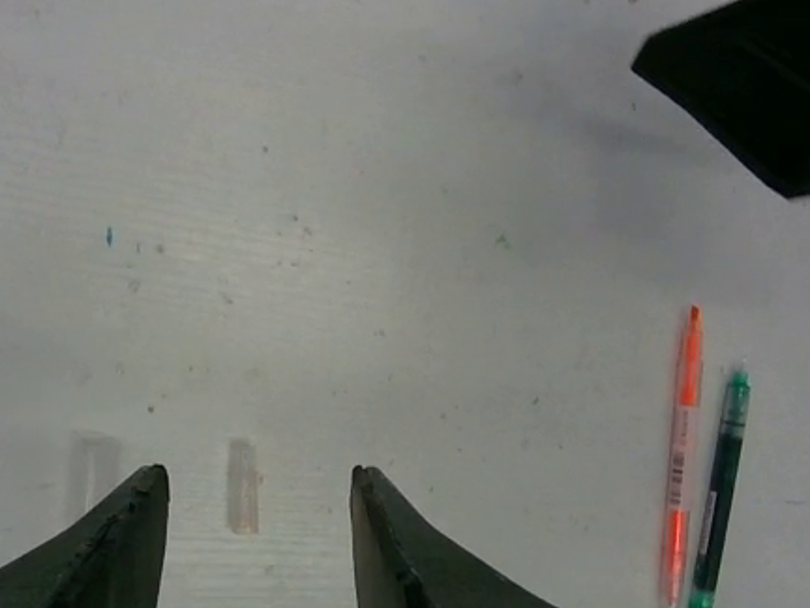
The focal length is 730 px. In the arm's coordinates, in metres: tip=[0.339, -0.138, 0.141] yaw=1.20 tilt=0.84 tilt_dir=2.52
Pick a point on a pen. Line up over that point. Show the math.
Pen: pixel (730, 443)
Spot straight below the gripper: (192, 417)
Error right in the image: about 0.249 m
Error up in the image: about -0.019 m
Image right, in the arm's axes = (cos(yaw), sin(yaw)) = (cos(1.20), sin(1.20)) = (0.362, 0.932)
Image up, in the arm's axes = (-sin(yaw), cos(yaw)) = (-0.932, 0.362)
Move = error right * image right + error up * image up = 0.249 * (0.362, 0.932) + (-0.019) * (-0.932, 0.362) = (0.108, 0.225) m
Target = tip + move = (0.339, -0.138) + (0.108, 0.225) = (0.447, 0.087) m
Distance to move = sqrt(0.108^2 + 0.225^2) = 0.250 m
Lined up to begin with (within 0.02 m)? 0.250 >= 0.02, so no
